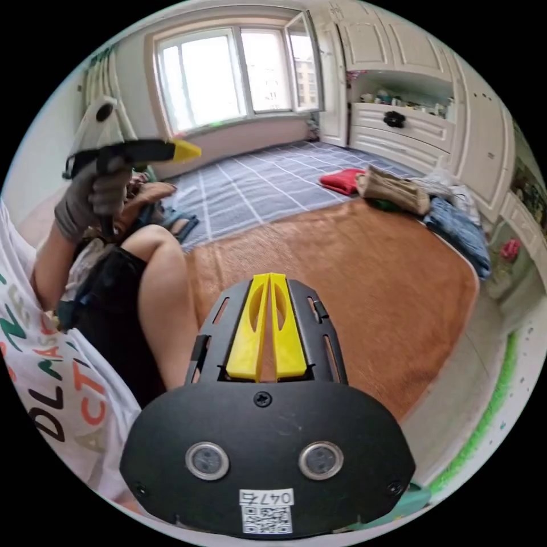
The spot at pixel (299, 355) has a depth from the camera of 0.066 meters.
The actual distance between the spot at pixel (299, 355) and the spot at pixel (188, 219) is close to 0.696 meters.
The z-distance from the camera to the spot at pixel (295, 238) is 0.471 meters.
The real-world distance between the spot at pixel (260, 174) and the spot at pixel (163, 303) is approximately 0.971 meters.
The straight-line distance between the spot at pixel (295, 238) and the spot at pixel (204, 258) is 0.284 meters.
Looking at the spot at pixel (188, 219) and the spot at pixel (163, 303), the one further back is the spot at pixel (188, 219).
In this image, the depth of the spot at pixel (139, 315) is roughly 0.255 meters.
